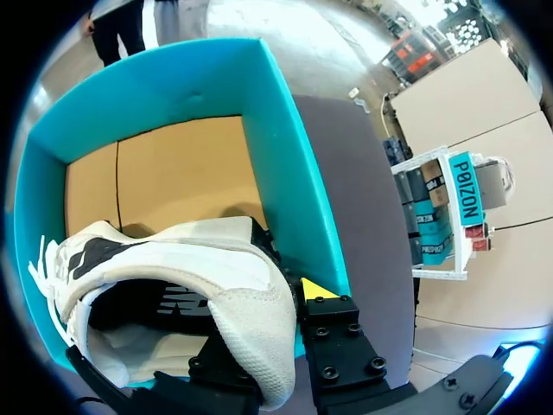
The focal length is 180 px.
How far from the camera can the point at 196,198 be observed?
0.216m

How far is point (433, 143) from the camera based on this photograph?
1.346 meters

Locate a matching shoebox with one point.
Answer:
(286,163)

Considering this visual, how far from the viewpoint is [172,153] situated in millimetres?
208

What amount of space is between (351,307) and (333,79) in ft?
6.917

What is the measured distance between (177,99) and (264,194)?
0.583ft

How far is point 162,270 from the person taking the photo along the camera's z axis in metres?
0.064

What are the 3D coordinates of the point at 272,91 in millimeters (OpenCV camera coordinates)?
(-15, -111, 139)

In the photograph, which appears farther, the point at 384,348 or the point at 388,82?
the point at 388,82

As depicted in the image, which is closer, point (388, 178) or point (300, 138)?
point (300, 138)

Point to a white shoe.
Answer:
(217, 268)

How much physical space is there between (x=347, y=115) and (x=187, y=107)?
32.2 cm

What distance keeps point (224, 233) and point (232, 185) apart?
0.146 metres

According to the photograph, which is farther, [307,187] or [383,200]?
[383,200]

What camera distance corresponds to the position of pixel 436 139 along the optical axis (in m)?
1.292

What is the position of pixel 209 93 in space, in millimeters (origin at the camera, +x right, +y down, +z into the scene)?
(-104, -156, 185)

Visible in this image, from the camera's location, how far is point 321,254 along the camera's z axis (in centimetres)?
13.5

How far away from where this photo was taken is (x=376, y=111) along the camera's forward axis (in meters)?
1.694

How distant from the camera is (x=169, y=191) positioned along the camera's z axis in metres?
0.203
